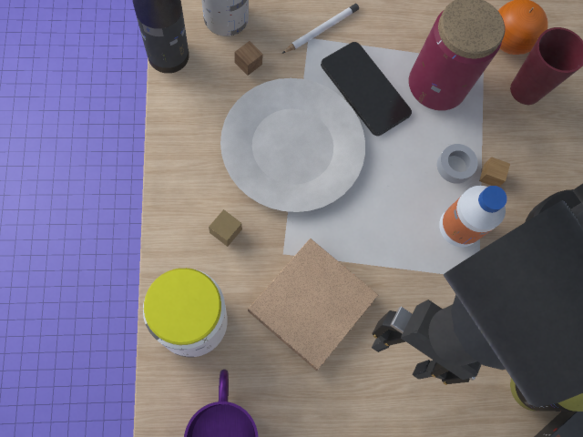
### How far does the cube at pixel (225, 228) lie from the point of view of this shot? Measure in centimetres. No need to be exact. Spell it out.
eighty centimetres

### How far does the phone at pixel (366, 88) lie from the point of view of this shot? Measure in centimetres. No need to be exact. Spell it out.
ninety centimetres

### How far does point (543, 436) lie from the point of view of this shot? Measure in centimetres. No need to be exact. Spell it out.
seventy-six centimetres

